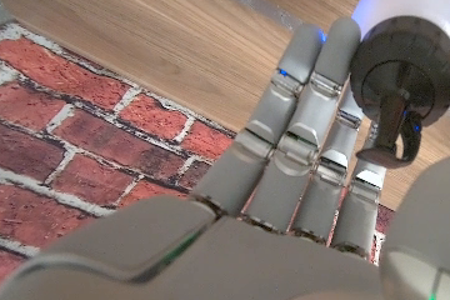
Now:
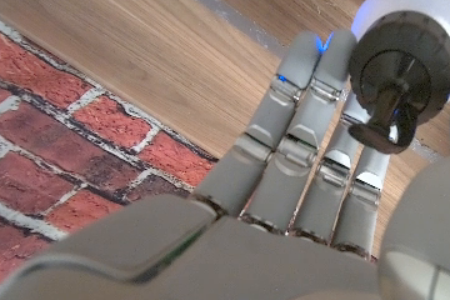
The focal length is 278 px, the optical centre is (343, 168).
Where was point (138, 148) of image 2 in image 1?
[179, 138]
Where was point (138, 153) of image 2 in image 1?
[180, 142]
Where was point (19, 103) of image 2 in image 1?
[73, 110]
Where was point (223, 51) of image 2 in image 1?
[249, 38]
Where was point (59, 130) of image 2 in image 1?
[110, 130]
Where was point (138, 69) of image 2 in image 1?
[170, 65]
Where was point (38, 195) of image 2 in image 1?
[106, 189]
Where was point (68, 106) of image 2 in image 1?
[113, 108]
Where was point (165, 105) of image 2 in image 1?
[198, 96]
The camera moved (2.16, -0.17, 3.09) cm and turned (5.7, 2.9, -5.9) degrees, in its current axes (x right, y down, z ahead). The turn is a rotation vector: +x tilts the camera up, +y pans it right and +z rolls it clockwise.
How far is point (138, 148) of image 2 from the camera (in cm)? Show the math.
Match in image 1: (179, 138)
Lens distortion: small
Without the rotation = (179, 138) rotated by (-5.7, -2.9, 5.9) degrees = (164, 147)
Disparity in x = 164 - 138 = 26 px
Pixels from centre = 164 - 343 = -179 px
Depth = (focal length × move right - pixels from centre × move ahead) / disparity = (278 × 2.16 - (-179) × 3.09) / 26 = (600.48 - (-553.11)) / 26 = 1153.59 / 26 = 44.4 cm
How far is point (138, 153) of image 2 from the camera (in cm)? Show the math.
Match in image 1: (180, 142)
Lens distortion: small
Without the rotation = (180, 142) rotated by (-5.7, -2.9, 5.9) degrees = (164, 152)
Disparity in x = 164 - 138 = 26 px
Pixels from centre = 164 - 343 = -179 px
Depth = (focal length × move right - pixels from centre × move ahead) / disparity = (278 × 2.16 - (-179) × 3.09) / 26 = (600.48 - (-553.11)) / 26 = 1153.59 / 26 = 44.4 cm
